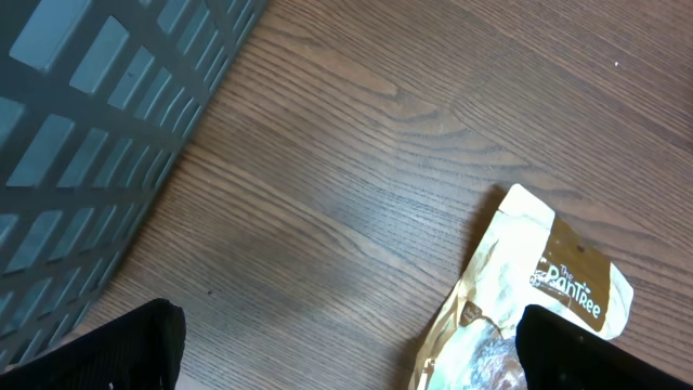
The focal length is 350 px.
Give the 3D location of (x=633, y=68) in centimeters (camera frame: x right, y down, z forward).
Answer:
(25.7, -11.4, 31.3)

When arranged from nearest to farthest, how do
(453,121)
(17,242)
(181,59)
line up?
1. (17,242)
2. (181,59)
3. (453,121)

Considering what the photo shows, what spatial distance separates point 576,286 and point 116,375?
29.4 centimetres

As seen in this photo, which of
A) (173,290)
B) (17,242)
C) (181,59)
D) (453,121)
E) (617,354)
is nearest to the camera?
(617,354)

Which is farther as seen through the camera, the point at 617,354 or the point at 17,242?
the point at 17,242

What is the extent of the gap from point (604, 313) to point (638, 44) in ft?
0.788

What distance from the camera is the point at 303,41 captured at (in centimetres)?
28.7

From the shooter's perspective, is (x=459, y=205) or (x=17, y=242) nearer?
(x=17, y=242)

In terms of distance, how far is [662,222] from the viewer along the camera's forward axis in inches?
12.29

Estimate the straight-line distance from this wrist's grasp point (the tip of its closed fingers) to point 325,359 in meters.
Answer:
0.213

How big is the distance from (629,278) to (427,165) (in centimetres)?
20.9

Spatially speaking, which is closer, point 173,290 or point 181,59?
point 181,59

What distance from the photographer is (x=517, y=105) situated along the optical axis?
0.992 ft

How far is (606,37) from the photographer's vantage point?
0.311 metres

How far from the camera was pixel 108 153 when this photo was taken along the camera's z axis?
6.53 inches

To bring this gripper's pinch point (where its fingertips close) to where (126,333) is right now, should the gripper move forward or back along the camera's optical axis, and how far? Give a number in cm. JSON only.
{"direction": "back", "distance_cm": 2.1}

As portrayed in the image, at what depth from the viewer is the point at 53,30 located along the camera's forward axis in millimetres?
103

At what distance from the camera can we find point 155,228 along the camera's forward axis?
273 millimetres

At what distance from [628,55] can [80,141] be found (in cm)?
41.3

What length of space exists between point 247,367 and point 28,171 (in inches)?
8.45

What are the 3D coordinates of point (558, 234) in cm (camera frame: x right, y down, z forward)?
(16.7, 3.1, 27.8)

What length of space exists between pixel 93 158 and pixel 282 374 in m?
0.211

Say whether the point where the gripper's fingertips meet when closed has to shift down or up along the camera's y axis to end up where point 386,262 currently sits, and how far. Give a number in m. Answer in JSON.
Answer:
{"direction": "down", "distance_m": 0.021}

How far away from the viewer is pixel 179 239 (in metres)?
0.274

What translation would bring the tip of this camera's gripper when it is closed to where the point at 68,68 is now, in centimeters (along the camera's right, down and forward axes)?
(-9.2, -7.6, 2.1)

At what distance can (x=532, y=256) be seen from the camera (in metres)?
0.264

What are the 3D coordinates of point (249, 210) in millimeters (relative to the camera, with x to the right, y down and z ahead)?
(-78, 12, 280)
